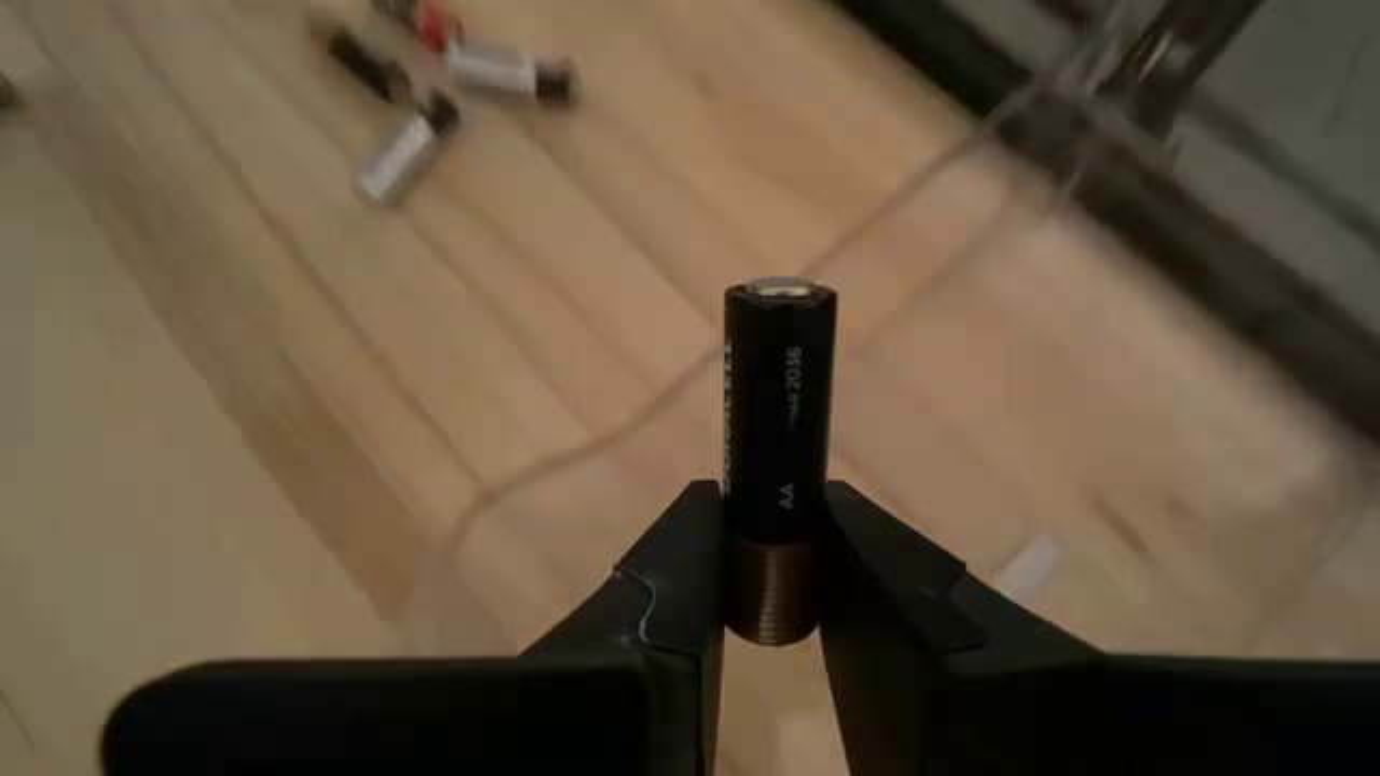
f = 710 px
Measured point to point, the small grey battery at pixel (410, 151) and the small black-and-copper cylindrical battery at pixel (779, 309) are 228 millimeters apart.
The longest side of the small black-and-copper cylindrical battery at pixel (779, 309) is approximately 48 millimeters.
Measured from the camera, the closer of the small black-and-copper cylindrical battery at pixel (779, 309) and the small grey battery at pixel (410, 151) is the small black-and-copper cylindrical battery.
